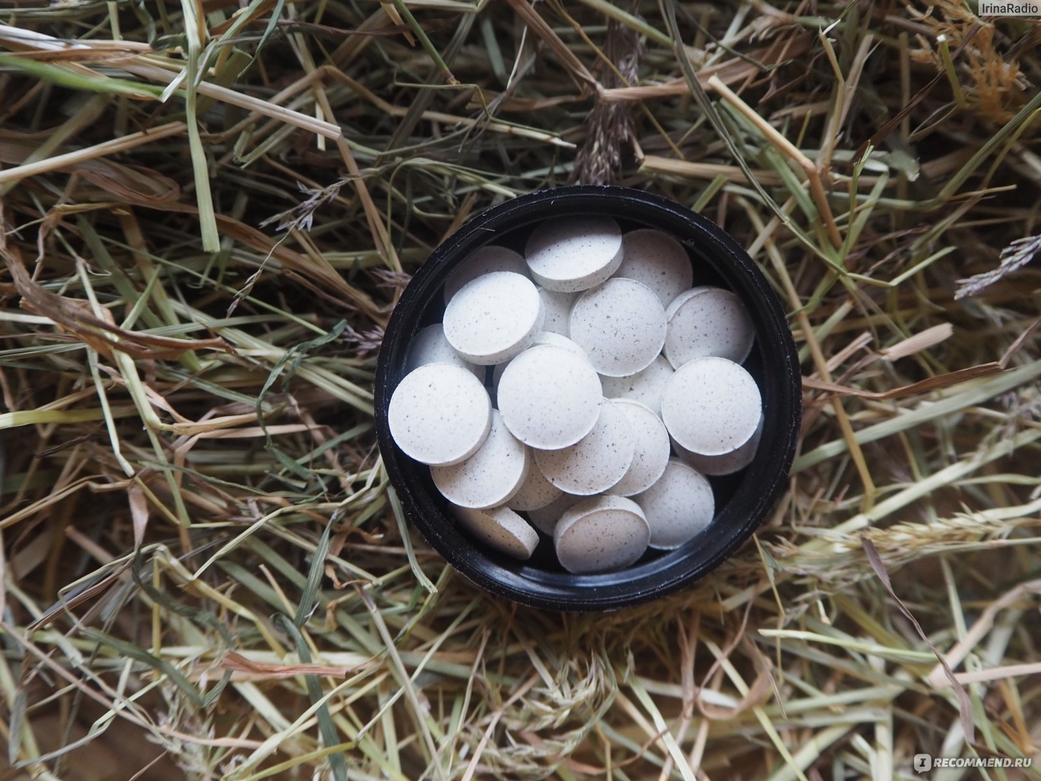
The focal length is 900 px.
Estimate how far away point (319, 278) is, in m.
0.105
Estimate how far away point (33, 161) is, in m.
0.100
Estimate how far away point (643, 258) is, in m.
0.105
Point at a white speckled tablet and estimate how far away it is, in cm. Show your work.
Position in the image: (550, 397)
Opposite edges: (524, 351), (575, 442)
Span in pixels = sqrt((575 - 524)^2 + (442 - 351)^2) = 104 px
Real span: about 1.1 cm
Distance from the camera = focal length * real span / span in pixels = 900 * 1.1 / 104 = 9.5 cm
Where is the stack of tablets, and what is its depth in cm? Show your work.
Position in the image: (582, 395)
Opposite edges: (392, 429), (747, 354)
Span in pixels = sqrt((747 - 392)^2 + (429 - 354)^2) = 363 px
Real span: about 4.0 cm
Distance from the camera = focal length * real span / span in pixels = 900 * 4.0 / 363 = 9.9 cm
